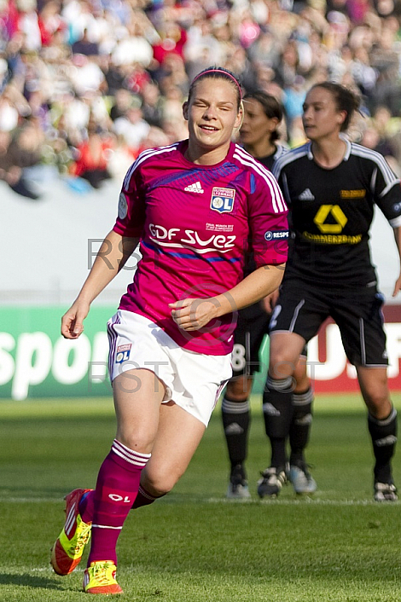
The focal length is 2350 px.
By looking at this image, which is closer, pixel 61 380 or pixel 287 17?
pixel 61 380

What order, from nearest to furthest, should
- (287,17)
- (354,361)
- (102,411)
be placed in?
(354,361) → (102,411) → (287,17)

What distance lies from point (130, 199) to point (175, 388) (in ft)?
2.91

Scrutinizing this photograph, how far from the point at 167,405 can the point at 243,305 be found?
556 mm

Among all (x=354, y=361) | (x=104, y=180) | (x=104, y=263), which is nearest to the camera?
(x=104, y=263)

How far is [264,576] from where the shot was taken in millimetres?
9657

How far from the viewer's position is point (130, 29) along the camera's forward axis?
42127mm

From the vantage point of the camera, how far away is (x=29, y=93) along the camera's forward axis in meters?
39.1

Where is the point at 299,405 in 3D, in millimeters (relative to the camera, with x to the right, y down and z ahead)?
(677, 712, 16026)

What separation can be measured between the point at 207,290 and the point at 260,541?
99.6 inches

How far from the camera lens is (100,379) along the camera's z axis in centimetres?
3368

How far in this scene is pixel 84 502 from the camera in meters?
9.21

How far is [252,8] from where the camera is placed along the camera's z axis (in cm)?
4506

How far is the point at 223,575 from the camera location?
31.8ft

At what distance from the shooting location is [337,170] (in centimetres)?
1437

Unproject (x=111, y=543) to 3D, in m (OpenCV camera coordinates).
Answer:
(-0.33, 0.90, 8.71)

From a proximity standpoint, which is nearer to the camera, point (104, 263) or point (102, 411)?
point (104, 263)

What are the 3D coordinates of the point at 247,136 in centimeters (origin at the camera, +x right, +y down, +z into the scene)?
(31, -108, 1535)

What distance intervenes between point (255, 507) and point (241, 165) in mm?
4783

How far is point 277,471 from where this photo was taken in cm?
1483

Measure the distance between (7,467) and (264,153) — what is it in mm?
4633

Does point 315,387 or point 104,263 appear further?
point 315,387

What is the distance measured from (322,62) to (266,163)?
94.5ft
